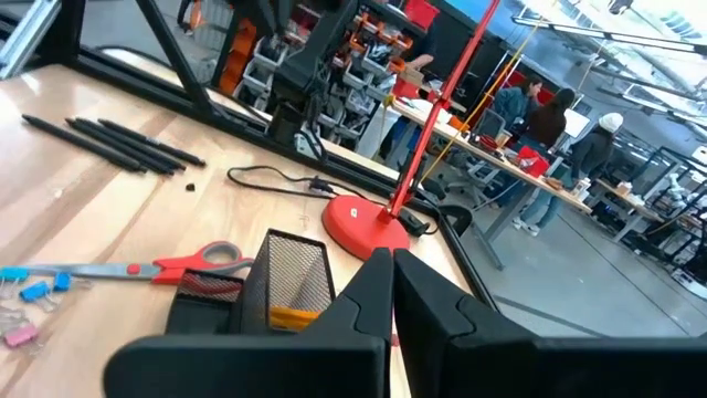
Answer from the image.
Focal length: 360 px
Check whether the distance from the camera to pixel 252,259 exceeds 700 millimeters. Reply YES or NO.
NO
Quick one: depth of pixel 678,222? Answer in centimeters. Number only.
464
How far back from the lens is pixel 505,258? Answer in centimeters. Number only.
306
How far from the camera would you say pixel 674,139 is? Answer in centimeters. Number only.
450
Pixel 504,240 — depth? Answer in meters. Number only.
3.41
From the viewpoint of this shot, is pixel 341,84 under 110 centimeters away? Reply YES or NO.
NO
